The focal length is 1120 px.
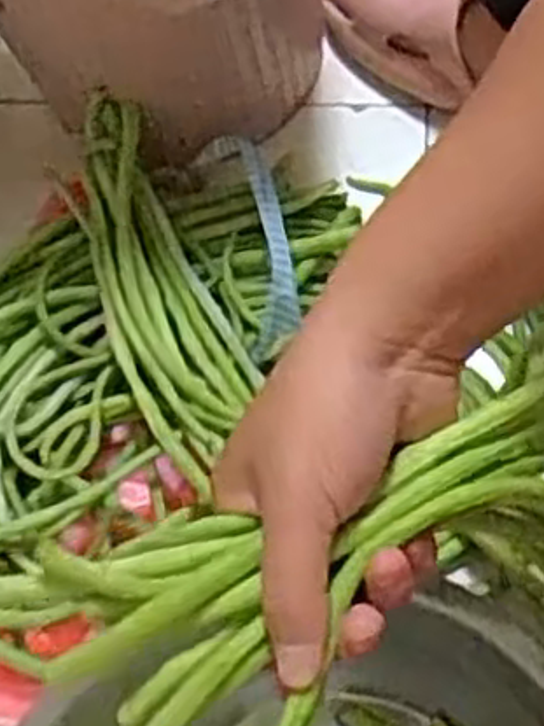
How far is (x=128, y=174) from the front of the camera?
2.108ft

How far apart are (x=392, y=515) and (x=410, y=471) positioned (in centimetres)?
1.5

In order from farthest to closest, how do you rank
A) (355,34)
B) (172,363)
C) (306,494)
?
(355,34) → (172,363) → (306,494)

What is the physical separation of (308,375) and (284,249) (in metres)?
0.30

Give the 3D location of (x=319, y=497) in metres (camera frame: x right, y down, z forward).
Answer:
(0.015, 0.040, 0.356)

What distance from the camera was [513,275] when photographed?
351 mm

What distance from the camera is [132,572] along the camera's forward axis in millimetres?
384

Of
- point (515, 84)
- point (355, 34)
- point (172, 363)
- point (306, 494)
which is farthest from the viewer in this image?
point (355, 34)

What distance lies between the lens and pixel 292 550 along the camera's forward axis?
1.167ft

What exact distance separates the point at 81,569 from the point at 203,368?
0.818 ft

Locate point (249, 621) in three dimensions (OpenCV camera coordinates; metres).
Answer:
(-0.006, 0.079, 0.372)

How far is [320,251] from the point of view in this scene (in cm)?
63.8

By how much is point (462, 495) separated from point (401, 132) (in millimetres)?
395

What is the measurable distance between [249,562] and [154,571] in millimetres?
32

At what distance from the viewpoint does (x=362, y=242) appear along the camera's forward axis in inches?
13.88

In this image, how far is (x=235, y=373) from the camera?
2.068 feet

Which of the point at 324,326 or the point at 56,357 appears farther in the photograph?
the point at 56,357

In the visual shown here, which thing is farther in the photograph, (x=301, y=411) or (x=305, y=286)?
(x=305, y=286)

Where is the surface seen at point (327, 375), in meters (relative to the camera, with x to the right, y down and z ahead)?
(0.018, 0.003, 0.355)

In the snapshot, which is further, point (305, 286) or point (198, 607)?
point (305, 286)

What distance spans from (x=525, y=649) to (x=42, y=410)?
11.60 inches

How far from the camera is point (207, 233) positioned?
2.199ft

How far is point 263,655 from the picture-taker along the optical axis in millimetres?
371
